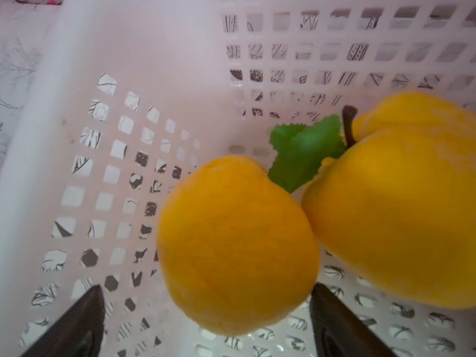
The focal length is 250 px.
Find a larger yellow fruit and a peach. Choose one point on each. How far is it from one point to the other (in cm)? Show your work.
Larger yellow fruit: pixel (422, 210), depth ≈ 7.5 cm
Peach: pixel (237, 244), depth ≈ 8.5 cm
Difference across the image ≈ 5.6 cm
Depth difference = 8.5 − 7.5 = 1.0 cm
Total distance = √(difference across the image² + depth difference²) = √(5.6² + 1.0²) = 5.7 cm
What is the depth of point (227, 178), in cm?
9.4
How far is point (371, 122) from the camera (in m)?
0.094
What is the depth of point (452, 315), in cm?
12.1
